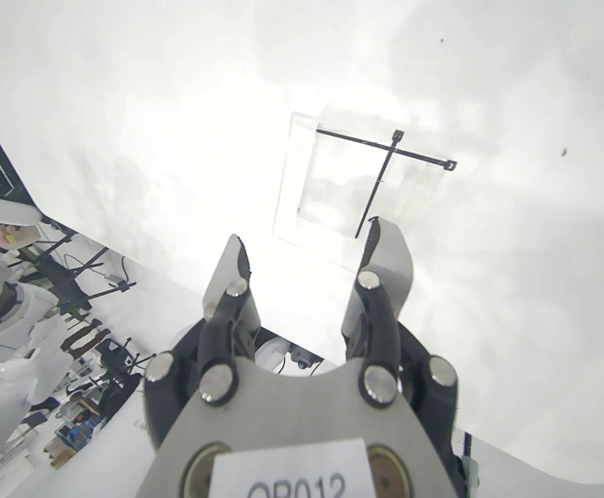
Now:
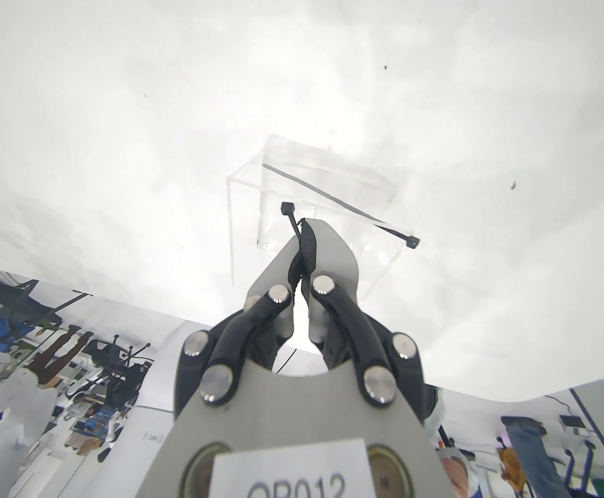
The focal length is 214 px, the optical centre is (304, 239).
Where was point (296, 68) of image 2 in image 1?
[361, 50]
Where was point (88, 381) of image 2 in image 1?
[91, 379]
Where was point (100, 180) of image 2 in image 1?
[187, 145]
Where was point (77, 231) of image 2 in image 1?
[151, 193]
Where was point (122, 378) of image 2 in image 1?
[121, 385]
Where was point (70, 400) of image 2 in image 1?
[68, 396]
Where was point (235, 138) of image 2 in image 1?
[302, 109]
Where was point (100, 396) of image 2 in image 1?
[94, 402]
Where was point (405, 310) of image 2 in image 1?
[434, 304]
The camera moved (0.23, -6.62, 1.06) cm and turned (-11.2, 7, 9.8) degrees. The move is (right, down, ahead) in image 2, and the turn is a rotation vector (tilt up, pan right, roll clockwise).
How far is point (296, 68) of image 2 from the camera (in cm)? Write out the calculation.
Same point in image 1: (361, 50)
Lens distortion: small
Corrected for the turn = (361, 50) rotated by (11.2, -7, -9.8) degrees = (300, -43)
Parallax in y = -43 − 68 = -111 px
Pixels from centre = -43 − 239 = -282 px
Depth = (focal length × move down − pixels from centre × move ahead) ÷ parallax = (214 × (-6.62) − (-282) × 1.06) ÷ (-111) = (-1416.68 − (-298.92)) ÷ (-111) = -1117.76 ÷ (-111) = 10.1 cm
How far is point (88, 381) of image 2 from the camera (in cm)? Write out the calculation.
Same point in image 1: (91, 379)
Lens distortion: too large to triangulate
Depth ≈ 337.6 cm
